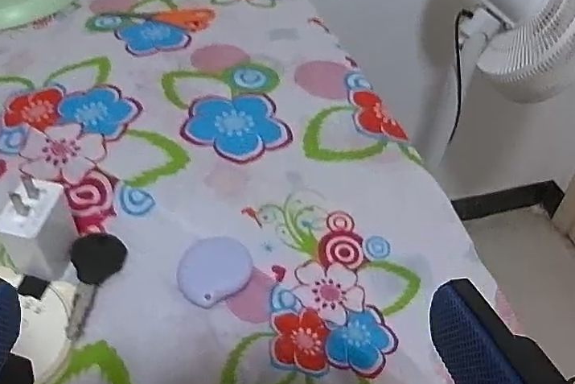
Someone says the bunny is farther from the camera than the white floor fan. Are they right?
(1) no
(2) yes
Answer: 1
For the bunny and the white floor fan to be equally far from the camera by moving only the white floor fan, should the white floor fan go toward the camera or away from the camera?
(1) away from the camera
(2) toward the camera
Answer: 2
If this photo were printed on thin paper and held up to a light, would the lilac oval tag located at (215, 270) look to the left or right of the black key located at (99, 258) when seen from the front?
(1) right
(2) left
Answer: 1
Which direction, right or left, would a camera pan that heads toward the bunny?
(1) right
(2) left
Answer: 2
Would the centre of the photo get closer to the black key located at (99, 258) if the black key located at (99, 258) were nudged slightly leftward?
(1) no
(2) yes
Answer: 1
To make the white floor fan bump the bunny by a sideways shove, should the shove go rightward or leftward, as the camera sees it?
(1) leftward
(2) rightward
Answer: 1
